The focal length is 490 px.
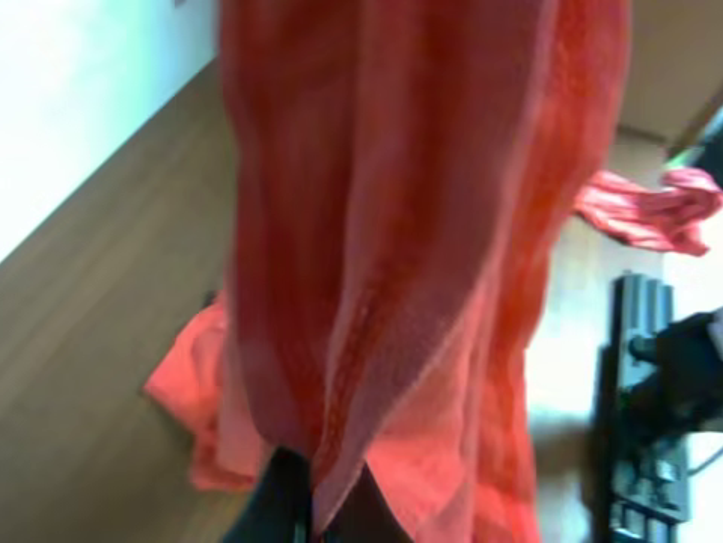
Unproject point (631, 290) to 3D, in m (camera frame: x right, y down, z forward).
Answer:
(0.339, 0.024, 0.644)

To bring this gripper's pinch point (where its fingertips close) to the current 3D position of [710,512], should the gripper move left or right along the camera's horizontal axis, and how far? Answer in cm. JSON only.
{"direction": "right", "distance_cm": 35.3}

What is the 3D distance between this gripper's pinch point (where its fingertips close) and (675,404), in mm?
470

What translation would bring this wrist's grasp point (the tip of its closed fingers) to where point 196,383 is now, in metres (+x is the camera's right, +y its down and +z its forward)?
(-0.171, 0.089, 0.426)

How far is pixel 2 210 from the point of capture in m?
0.559

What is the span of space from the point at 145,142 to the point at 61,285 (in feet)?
0.901

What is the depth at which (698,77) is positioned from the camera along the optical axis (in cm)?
80.8

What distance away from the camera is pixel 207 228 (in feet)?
2.131

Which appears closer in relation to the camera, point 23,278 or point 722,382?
point 722,382

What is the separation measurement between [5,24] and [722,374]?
0.752 m

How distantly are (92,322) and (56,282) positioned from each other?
8.1 centimetres

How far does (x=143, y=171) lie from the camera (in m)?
0.699

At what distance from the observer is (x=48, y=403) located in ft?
1.598

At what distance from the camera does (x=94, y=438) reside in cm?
47.3

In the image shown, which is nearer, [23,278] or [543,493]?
[543,493]

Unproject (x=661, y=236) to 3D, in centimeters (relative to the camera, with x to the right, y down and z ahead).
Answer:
(42.5, -5.0, 72.8)

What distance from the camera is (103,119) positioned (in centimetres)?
66.7

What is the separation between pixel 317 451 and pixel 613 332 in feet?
2.078

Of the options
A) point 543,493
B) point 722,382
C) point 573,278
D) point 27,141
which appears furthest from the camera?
point 573,278

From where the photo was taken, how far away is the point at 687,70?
2.626 ft

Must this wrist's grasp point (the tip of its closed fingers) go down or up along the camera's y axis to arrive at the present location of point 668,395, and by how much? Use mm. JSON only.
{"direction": "down", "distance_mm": 79}

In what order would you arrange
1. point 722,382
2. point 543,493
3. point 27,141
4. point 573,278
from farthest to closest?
point 573,278 → point 27,141 → point 543,493 → point 722,382

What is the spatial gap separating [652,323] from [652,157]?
1.186ft

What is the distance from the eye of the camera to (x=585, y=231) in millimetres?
723

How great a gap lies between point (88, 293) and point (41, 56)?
0.282 meters

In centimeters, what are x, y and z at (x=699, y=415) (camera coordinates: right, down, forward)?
(29.4, 12.6, 45.0)

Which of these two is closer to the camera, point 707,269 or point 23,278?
point 23,278
